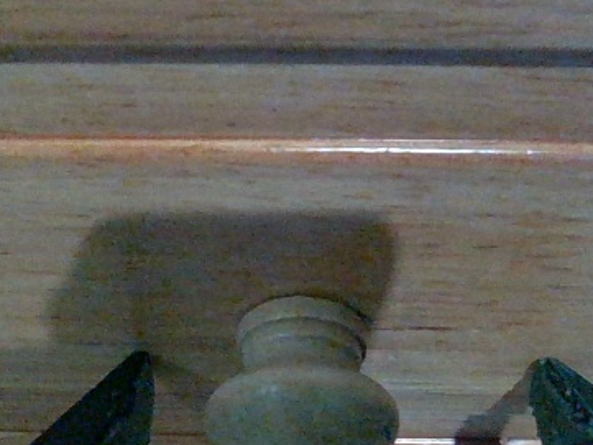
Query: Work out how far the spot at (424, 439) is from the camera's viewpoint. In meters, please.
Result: It's about 0.118 meters away.
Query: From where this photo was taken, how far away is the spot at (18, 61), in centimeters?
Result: Roughly 6.2 centimeters from the viewpoint.
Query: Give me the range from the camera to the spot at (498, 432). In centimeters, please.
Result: Roughly 11.6 centimeters.
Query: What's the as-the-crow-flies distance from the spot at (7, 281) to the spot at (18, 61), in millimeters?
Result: Best guess: 35 millimeters.
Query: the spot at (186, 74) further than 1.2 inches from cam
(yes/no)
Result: yes
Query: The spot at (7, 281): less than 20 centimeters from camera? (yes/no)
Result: yes
